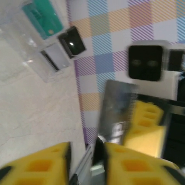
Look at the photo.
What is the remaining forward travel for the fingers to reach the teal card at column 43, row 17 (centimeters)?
About 30.1 centimetres

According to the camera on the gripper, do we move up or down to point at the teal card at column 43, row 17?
Up

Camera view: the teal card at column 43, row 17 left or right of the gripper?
Left

